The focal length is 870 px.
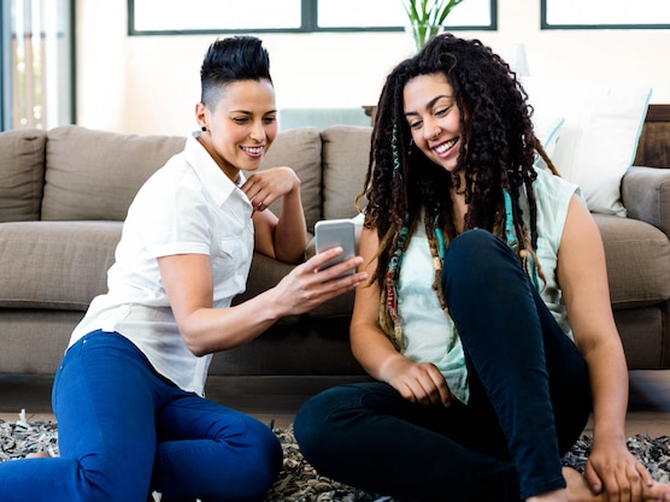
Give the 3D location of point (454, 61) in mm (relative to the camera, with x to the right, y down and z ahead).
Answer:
(214, -337, 1552)

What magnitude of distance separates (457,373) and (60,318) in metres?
1.12

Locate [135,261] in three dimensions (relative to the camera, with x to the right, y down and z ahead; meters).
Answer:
(-0.36, 0.02, 1.57)

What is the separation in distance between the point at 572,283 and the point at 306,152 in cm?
128

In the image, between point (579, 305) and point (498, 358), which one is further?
point (579, 305)

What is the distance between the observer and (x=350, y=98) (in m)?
5.88

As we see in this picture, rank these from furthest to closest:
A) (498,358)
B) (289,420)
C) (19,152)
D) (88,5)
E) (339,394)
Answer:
(88,5)
(19,152)
(289,420)
(339,394)
(498,358)

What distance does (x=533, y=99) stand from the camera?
2.53m

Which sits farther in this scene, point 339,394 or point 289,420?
point 289,420

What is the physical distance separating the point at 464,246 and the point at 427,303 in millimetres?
350

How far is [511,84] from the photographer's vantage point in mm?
1588

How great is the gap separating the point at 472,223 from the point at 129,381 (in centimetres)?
66

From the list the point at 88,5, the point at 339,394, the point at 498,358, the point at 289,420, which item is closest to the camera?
the point at 498,358

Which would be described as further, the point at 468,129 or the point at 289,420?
the point at 289,420

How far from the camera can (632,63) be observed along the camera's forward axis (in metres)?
5.67

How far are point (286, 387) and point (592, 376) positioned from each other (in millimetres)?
1244

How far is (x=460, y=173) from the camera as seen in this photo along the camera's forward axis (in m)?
1.61

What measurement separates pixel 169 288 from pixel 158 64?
4787 mm

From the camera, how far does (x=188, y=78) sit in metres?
5.96

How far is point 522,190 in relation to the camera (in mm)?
1614

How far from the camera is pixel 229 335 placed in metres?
1.40

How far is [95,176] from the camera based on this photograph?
270 cm

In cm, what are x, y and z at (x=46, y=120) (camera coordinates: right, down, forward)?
(-175, -79, 523)
